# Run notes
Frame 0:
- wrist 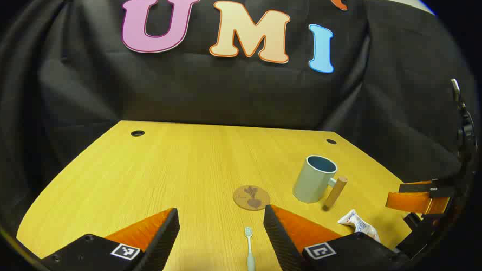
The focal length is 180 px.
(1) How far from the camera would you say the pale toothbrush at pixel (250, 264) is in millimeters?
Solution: 181
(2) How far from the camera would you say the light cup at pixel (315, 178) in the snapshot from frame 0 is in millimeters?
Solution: 308
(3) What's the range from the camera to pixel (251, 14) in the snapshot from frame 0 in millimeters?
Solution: 548
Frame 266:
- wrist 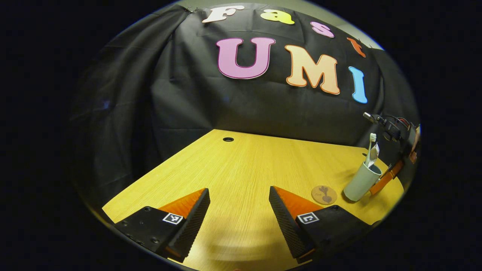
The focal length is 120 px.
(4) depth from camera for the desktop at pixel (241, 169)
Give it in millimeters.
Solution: 340
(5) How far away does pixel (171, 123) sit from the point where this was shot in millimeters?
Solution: 633
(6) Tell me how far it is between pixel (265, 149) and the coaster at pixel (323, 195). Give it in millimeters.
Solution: 310
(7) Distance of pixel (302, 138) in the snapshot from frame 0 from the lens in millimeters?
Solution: 692
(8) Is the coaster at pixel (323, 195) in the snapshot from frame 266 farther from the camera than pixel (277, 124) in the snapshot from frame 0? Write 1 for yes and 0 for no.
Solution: 0
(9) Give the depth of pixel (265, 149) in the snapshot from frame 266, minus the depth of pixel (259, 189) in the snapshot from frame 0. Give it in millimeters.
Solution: 134
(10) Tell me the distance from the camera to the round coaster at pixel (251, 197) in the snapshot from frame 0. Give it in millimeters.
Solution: 330
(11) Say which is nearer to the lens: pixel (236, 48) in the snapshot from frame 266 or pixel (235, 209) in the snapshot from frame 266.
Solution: pixel (235, 209) in the snapshot from frame 266
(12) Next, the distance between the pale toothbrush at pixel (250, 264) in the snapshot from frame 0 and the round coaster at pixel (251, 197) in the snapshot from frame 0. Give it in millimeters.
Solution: 163
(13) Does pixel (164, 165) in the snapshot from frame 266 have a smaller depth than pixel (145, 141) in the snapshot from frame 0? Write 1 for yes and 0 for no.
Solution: 1
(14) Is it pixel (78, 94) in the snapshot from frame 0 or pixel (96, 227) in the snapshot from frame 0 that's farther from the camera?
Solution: pixel (78, 94) in the snapshot from frame 0
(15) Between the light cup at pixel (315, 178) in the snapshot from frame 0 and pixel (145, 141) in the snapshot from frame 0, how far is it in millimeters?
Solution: 491
